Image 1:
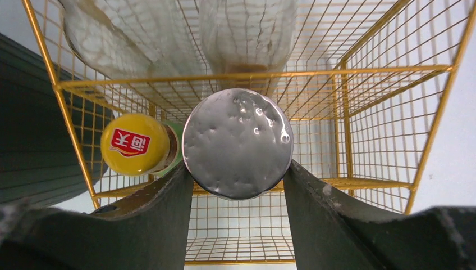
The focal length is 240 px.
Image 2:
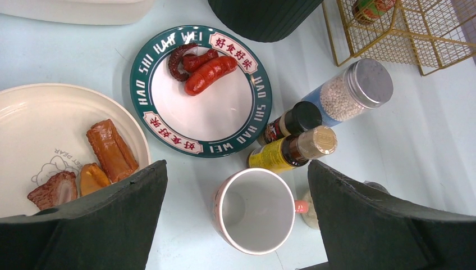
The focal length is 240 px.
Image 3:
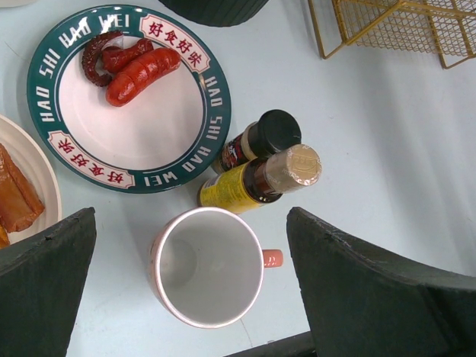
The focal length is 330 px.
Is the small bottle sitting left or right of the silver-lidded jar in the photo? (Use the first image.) left
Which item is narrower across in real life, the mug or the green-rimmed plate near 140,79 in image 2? the mug
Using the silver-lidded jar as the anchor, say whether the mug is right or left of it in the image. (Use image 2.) left
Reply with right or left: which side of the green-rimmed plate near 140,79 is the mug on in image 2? right
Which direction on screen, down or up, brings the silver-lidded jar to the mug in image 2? down
